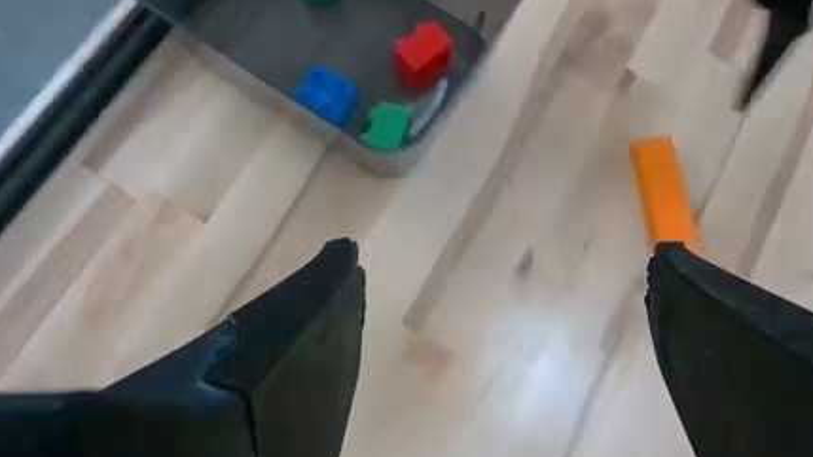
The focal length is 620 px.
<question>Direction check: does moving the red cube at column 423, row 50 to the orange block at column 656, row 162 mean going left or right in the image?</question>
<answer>right</answer>
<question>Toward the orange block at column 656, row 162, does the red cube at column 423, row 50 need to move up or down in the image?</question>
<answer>down</answer>
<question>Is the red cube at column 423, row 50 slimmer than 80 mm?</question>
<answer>Yes</answer>
